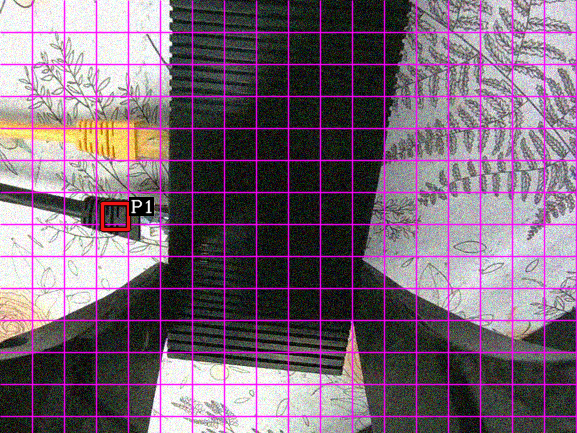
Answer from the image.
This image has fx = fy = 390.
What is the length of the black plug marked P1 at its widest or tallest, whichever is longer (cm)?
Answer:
2.2
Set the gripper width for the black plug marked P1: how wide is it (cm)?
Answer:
1.3
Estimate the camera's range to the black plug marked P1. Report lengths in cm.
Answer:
13.9
